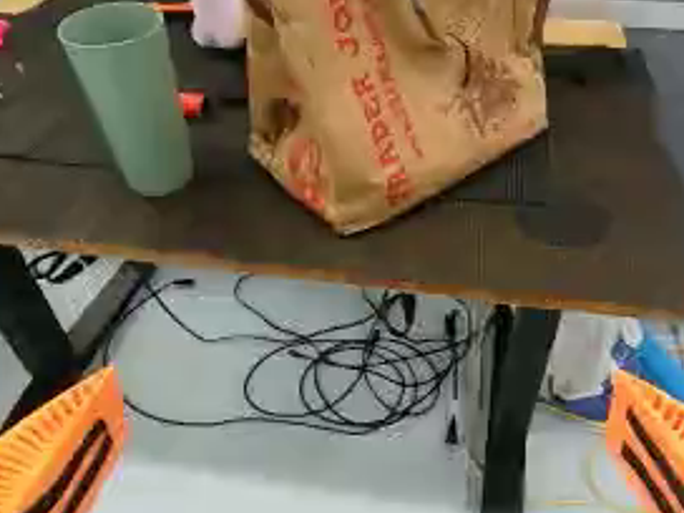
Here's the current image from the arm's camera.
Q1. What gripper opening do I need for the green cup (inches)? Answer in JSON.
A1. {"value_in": 3.0}

